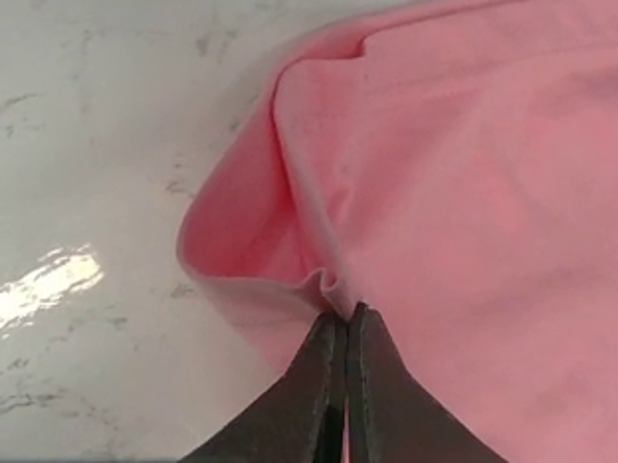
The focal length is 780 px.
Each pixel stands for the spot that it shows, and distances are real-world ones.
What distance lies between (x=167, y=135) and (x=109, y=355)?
0.07 m

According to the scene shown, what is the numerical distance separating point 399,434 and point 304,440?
0.035 ft

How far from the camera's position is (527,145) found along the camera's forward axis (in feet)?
0.83

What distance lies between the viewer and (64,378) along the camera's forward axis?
0.22m

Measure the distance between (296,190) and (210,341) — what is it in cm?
5.3

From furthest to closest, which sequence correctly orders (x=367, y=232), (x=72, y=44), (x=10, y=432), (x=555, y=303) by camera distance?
(x=555, y=303) → (x=367, y=232) → (x=10, y=432) → (x=72, y=44)

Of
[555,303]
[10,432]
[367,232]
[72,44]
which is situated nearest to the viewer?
[72,44]

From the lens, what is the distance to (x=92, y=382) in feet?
0.74

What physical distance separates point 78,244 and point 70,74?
4.5 cm

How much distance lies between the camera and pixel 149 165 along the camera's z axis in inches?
8.36

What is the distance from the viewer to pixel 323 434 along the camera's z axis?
9.0cm

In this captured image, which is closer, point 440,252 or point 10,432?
point 10,432

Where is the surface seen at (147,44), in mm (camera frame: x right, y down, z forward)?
(-41, -48, 203)

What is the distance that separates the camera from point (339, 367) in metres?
0.11

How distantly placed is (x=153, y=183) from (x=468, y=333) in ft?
0.40

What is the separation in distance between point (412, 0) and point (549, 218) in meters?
0.09

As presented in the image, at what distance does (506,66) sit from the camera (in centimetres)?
24.2

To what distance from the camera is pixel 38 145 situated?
0.20m

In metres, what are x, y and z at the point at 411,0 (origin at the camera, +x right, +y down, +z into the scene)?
(0.030, -0.068, 0.226)

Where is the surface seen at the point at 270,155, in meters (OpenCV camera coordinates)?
(-0.011, -0.022, 0.221)

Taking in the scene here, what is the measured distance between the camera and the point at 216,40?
0.685 feet

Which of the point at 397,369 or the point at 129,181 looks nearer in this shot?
the point at 397,369

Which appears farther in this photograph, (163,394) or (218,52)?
(163,394)
